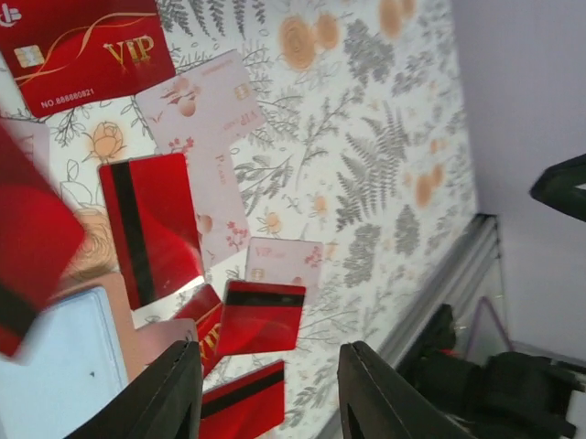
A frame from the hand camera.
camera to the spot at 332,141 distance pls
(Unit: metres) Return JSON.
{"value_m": 0.350}
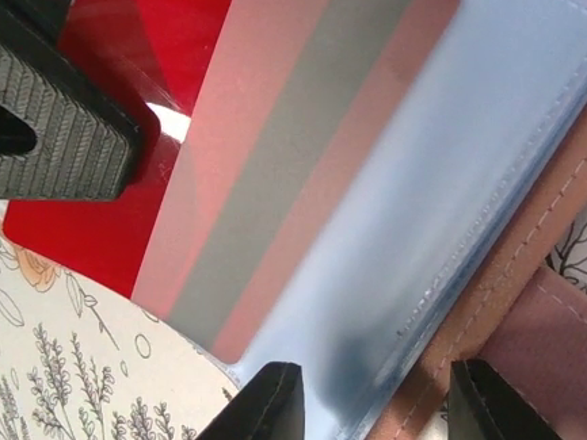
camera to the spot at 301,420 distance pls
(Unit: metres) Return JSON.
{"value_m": 0.097}
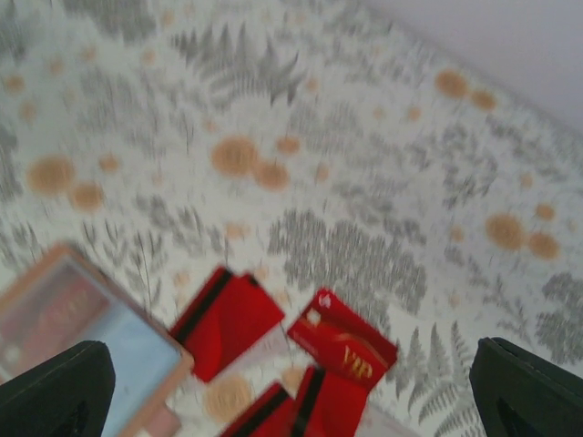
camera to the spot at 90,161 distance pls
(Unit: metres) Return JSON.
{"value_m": 0.370}
